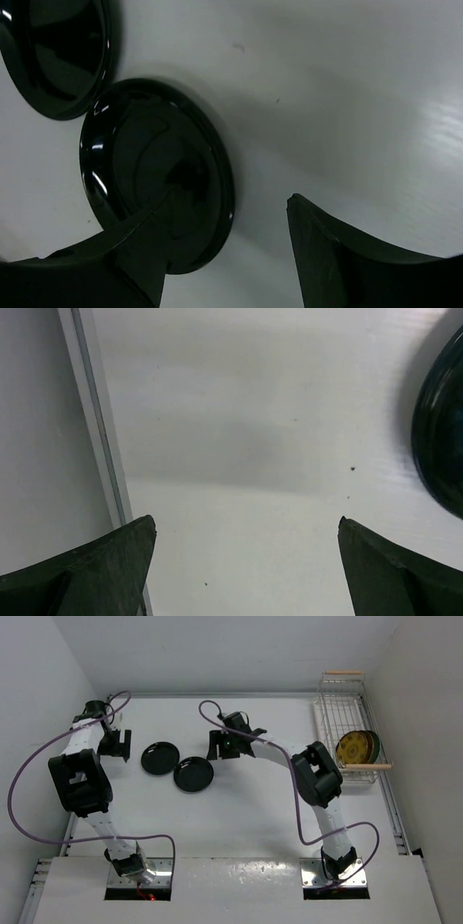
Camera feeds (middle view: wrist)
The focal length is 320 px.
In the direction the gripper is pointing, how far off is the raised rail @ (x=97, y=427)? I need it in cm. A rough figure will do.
11
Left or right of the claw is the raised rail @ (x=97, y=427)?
left
